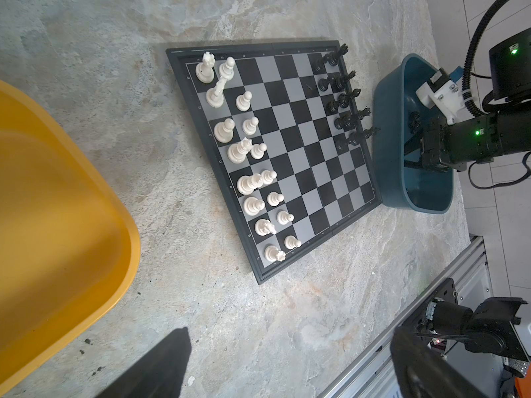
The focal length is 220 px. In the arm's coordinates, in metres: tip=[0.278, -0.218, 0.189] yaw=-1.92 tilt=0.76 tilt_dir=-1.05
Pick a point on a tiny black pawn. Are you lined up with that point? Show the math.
Tiny black pawn: pixel (344, 98)
Where the gripper would land if it went straight down: (202, 275)
Error right in the picture ≈ 0.188 m
Error up in the picture ≈ 0.230 m
Picture right, in the arm's axes = (cos(yaw), sin(yaw)) = (cos(-1.92), sin(-1.92)) = (-0.342, -0.940)
Picture up, in the arm's axes = (-sin(yaw), cos(yaw)) = (0.940, -0.342)
Move = error right * picture right + error up * picture up = 0.188 * (-0.342, -0.940) + 0.230 * (0.940, -0.342) = (0.152, -0.255) m
Target = tip + move = (0.278, -0.218) + (0.152, -0.255) = (0.430, -0.473) m
Length of the move = sqrt(0.152^2 + (-0.255)^2) = 0.297 m
Lined up (within 0.02 m)? 0.297 >= 0.02, so no
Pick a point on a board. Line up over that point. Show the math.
Board: pixel (327, 184)
Where the gripper would land if it went straight down: (202, 275)
Error right in the picture ≈ 0.162 m
Error up in the picture ≈ 0.108 m
Picture right, in the arm's axes = (cos(yaw), sin(yaw)) = (cos(-1.92), sin(-1.92)) = (-0.342, -0.940)
Picture up, in the arm's axes = (-sin(yaw), cos(yaw)) = (0.940, -0.342)
Move = error right * picture right + error up * picture up = 0.162 * (-0.342, -0.940) + 0.108 * (0.940, -0.342) = (0.046, -0.189) m
Target = tip + move = (0.278, -0.218) + (0.046, -0.189) = (0.324, -0.407) m
Length of the move = sqrt(0.046^2 + (-0.189)^2) = 0.195 m
Lined up to begin with (within 0.02 m)? 0.195 >= 0.02, so no
